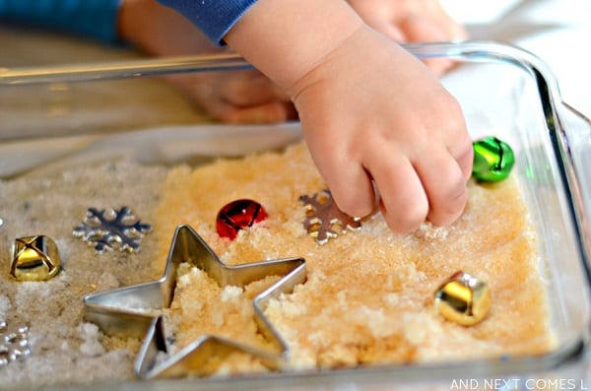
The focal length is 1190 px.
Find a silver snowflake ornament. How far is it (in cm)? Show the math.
Pixel: (111, 229)
Endpoints: (74, 228), (151, 229)
Apparent size = √((151 - 74)² + (229 - 228)²) = 77 px
Real size ≈ 2.9 cm
Depth = focal length × real size / apparent size = 1190 × 2.9 / 77 = 44.8 cm
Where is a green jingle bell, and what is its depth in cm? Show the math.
Pixel: (492, 160)
Endpoints: (492, 136), (492, 181)
Apparent size = 181 - 136 = 45 px
Real size ≈ 1.7 cm
Depth = focal length × real size / apparent size = 1190 × 1.7 / 45 = 45.0 cm
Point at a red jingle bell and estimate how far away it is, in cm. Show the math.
Pixel: (238, 217)
Endpoints: (216, 228), (262, 206)
Apparent size = √((262 - 216)² + (228 - 206)²) = 51 px
Real size ≈ 1.9 cm
Depth = focal length × real size / apparent size = 1190 × 1.9 / 51 = 44.3 cm
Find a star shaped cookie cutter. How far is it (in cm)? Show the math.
Pixel: (161, 294)
Endpoints: (88, 320), (304, 279)
Apparent size = √((304 - 88)² + (320 - 279)²) = 220 px
Real size ≈ 7.5 cm
Depth = focal length × real size / apparent size = 1190 × 7.5 / 220 = 40.6 cm
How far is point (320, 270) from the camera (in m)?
0.41
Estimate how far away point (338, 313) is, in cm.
39.2
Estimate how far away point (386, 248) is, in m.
0.42
